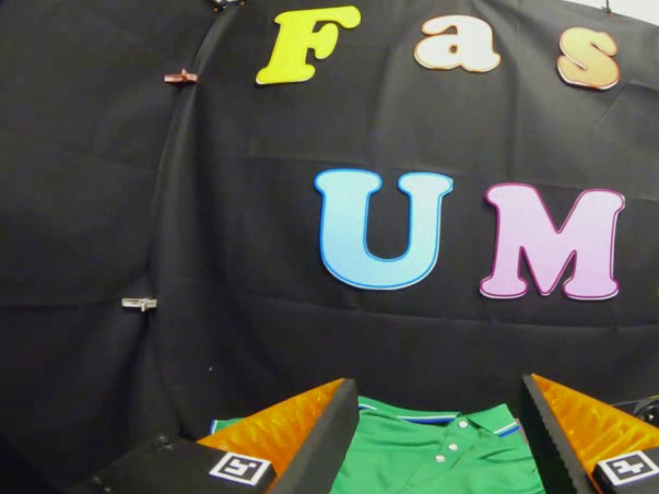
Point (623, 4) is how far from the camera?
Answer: Roughly 58.1 cm.
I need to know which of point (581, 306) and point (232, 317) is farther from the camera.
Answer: Point (232, 317).
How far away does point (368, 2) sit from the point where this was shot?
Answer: Roughly 82.8 cm.
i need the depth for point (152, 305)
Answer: Roughly 90.5 cm.
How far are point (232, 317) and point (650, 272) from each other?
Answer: Roughly 112.5 cm.
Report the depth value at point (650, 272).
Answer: Roughly 61.6 cm.
